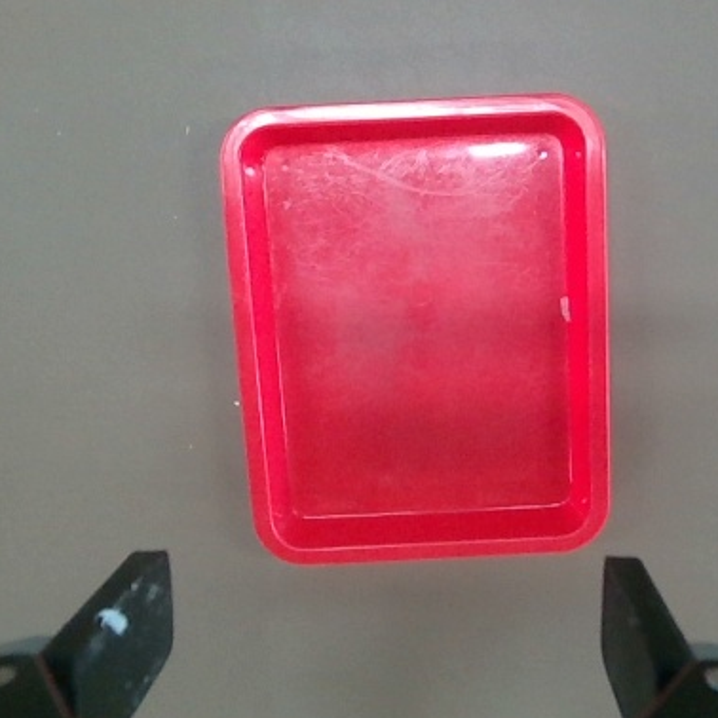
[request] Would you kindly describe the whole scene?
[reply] A red rectangular tray with rounded corners lies on a plain grey surface, with nothing sizeable inside it. Its base looks scuffed and reflects some light. Two dark gripper fingers reach in from the bottom left and bottom right corners.
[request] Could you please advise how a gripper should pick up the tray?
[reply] Grip it gently but firmly by its raised rim and keep it level while lifting.
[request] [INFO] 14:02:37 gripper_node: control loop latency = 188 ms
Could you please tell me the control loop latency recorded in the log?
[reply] The recorded control loop latency is 188 ms.
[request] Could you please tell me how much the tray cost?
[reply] I can't tell that from a photo.
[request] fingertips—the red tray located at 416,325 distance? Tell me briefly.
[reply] Around 39.4 cm to the red tray located at 416,325.
